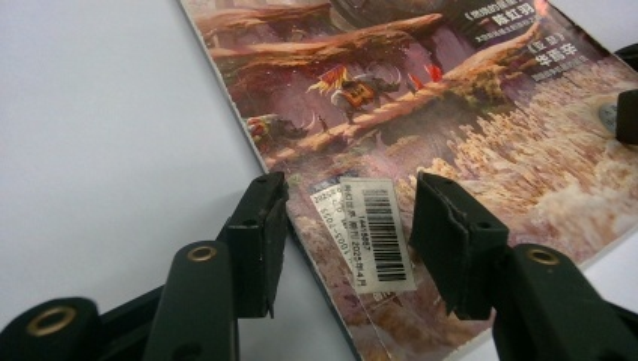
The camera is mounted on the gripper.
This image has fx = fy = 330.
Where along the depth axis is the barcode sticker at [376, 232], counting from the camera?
About 0.101 meters
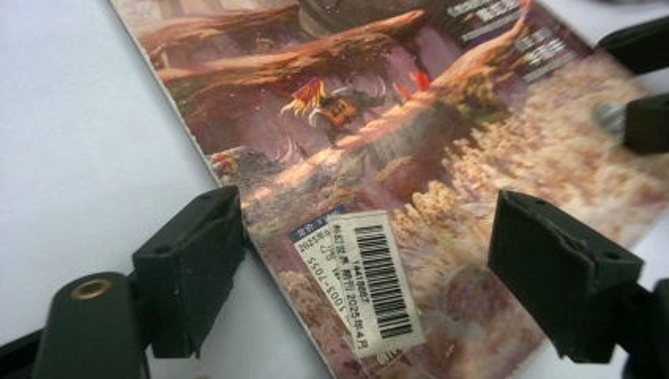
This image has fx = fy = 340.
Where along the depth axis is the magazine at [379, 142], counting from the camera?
About 0.123 meters
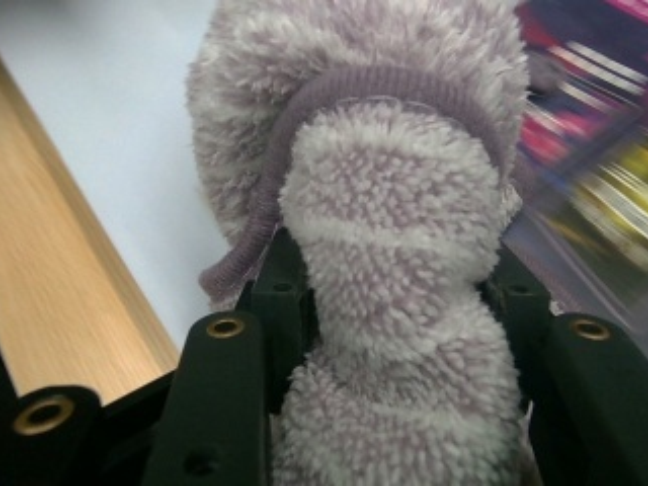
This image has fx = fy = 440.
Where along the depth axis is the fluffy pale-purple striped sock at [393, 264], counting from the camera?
About 0.070 meters
